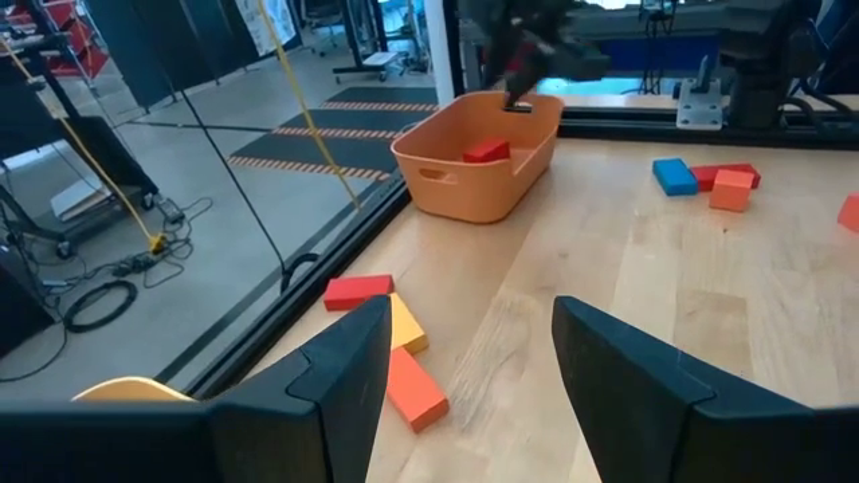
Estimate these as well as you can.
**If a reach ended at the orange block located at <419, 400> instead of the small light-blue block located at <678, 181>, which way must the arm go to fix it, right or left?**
right

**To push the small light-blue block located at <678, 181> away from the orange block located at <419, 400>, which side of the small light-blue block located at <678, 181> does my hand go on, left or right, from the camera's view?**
left

